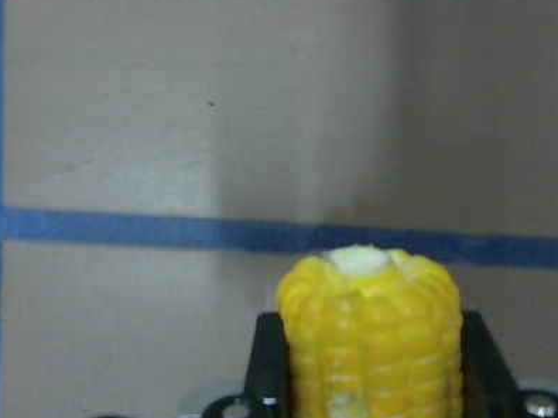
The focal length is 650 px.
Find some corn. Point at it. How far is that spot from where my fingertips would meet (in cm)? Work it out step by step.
Where the fingertips would meet: at (366, 353), depth ~ 16.0 cm
Corn: at (370, 314), depth ~ 13.5 cm
Forward = object depth - fingertip depth = 13.5 - 16.0 = -2.5 cm
Right of the fingertips ~ -0.1 cm
Down from the fingertips ~ -1.7 cm
Distance = sqrt(forward**2 + right**2 + down**2) = sqrt((-2.5)**2 + (-0.1)**2 + (-1.7)**2) = 3.0 cm
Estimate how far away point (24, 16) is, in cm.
19.3
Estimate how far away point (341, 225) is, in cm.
19.9
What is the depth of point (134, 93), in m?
0.20
